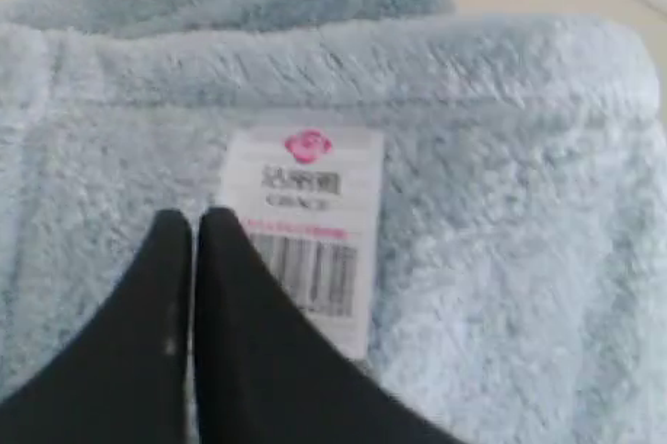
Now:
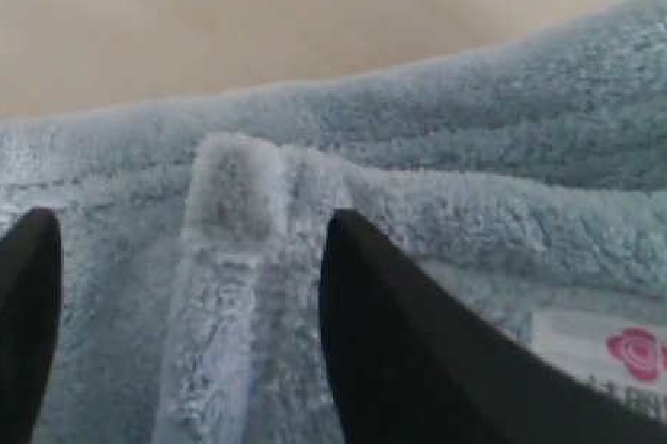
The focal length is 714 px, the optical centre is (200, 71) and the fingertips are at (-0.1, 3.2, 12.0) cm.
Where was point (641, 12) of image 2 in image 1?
out of view
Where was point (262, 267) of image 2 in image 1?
[27, 128]
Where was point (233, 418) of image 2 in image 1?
[5, 247]
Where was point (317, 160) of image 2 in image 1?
[74, 39]
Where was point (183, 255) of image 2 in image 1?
out of view
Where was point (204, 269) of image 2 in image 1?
out of view
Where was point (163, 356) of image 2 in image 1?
out of view
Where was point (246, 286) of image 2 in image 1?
[12, 144]
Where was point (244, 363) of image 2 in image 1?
[14, 204]
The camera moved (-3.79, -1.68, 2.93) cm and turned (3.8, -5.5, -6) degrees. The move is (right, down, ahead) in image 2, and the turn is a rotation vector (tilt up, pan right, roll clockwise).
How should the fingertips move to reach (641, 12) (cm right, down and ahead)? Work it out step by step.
Same point in image 1: out of view, so can't triangulate
Depth by eye: about 13.0 cm
Right of the camera = (x - centre x) * depth / focal length = (641 - 200) * 13.0 / 714 = 8.0 cm
Down from the camera = (y - centre y) * depth / focal length = (12 - 71) * 13.0 / 714 = -1.1 cm
Offset = (right, down, depth) - fingertips = (8.0, -1.1, 13.0) - (-0.1, 3.2, 12.0) = (8.1, -4.3, 1.0) cm
Between the fingers? no
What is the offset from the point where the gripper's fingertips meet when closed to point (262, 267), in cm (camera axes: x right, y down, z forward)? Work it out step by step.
Same point in image 1: (27, 128)
Lens distortion: small
With the camera's turn undone = (27, 128) rotated by (-3.8, 5.5, 6) degrees = (90, 160)
Parallax in x = 90 - 262 = -172 px
Pixels from centre = 90 - 200 = -110 px
Depth = (focal length * move right - pixels from centre * move ahead) / parallax = (714 * (-3.79) - (-110) * 2.93) / (-172) = (-2706.06 - (-322.3)) / (-172) = -2383.76 / (-172) = 13.9 cm
Right of the camera = (x - centre x) * depth / focal length = (262 - 200) * 13.9 / 714 = 1.2 cm
Down from the camera = (y - centre y) * depth / focal length = (267 - 71) * 13.9 / 714 = 3.8 cm
Offset = (right, down, depth) - fingertips = (1.2, 3.8, 13.9) - (-0.1, 3.2, 12.0) = (1.3, 0.6, 1.9) cm
Between the fingers? no
